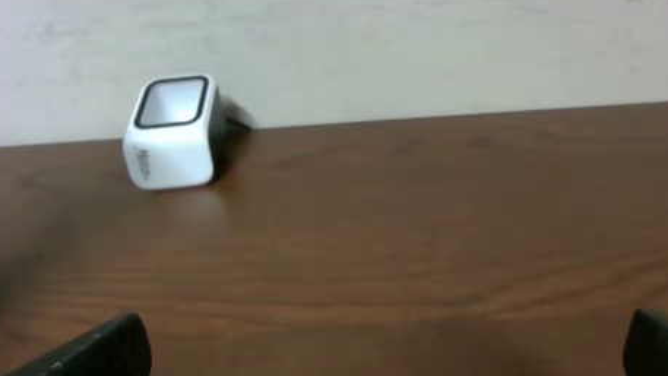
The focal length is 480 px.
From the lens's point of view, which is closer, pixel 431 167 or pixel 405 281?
pixel 405 281

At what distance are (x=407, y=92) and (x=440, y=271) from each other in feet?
1.001

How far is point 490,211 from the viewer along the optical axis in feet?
1.370

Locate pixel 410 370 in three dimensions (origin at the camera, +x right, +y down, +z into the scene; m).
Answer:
(0.047, 0.112, 0.288)

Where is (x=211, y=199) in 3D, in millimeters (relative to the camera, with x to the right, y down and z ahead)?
(-124, 12, 498)

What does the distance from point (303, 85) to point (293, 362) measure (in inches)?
15.25

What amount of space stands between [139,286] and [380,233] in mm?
200

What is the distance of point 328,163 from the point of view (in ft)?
1.764

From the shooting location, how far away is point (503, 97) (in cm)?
59.3

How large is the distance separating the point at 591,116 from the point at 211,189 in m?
0.460

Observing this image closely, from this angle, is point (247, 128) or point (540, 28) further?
point (247, 128)

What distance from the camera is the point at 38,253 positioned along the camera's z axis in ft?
1.489

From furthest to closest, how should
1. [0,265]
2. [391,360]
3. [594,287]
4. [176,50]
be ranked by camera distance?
[176,50], [0,265], [594,287], [391,360]

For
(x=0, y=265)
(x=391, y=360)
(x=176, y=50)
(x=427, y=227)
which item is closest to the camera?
(x=391, y=360)

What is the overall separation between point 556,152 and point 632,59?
0.187 m

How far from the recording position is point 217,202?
1.611 ft

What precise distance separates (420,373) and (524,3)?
17.56 inches

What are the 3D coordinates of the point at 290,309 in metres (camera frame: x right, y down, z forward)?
(-0.031, 0.087, 0.347)

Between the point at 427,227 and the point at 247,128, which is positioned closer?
the point at 427,227

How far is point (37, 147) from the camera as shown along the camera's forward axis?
67.9 centimetres

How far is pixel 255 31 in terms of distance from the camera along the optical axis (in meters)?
0.580

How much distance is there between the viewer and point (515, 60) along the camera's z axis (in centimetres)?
56.8

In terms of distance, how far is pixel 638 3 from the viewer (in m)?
0.521
